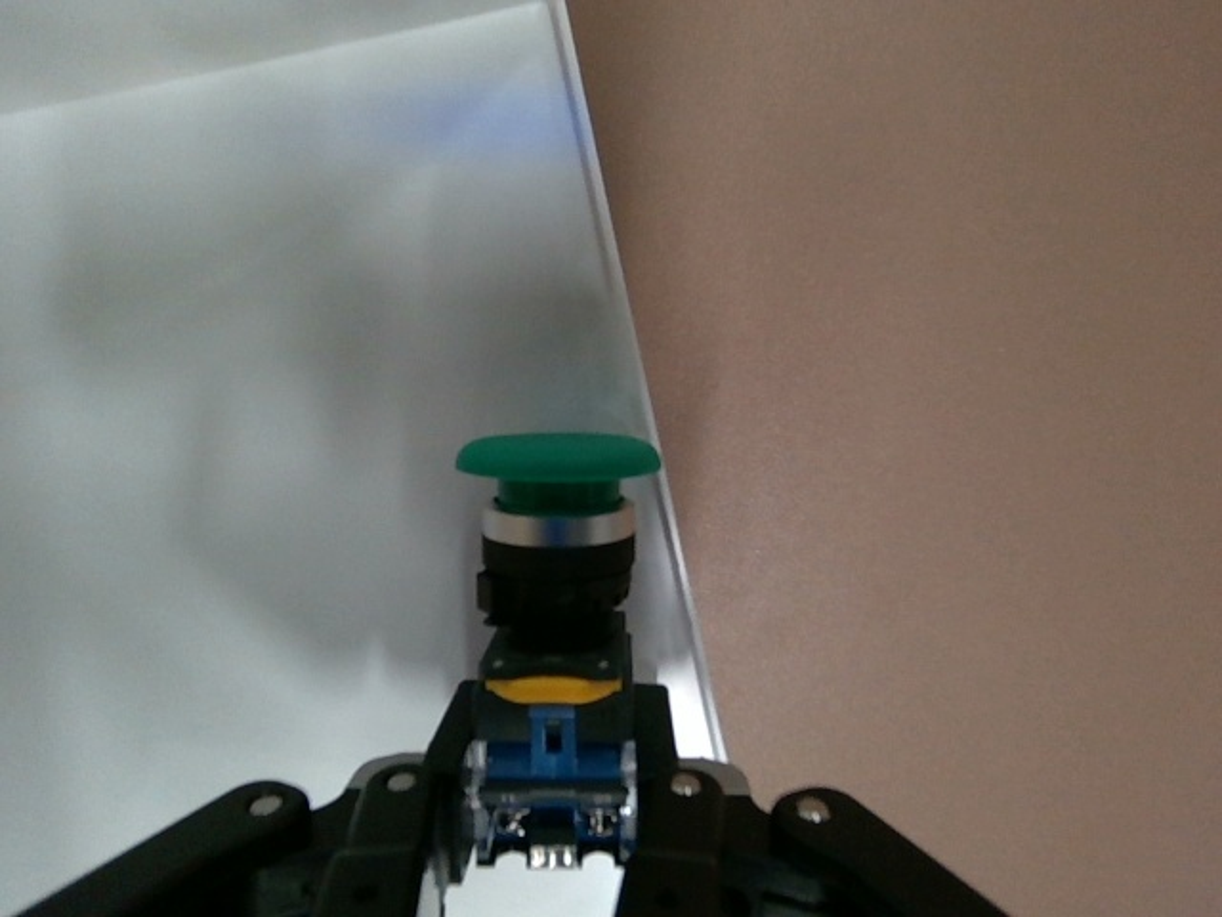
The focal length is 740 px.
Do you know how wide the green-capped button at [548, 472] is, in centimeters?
1.5 centimeters

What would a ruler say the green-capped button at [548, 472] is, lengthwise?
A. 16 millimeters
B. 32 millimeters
B

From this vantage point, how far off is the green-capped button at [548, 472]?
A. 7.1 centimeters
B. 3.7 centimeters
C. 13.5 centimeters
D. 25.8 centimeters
C

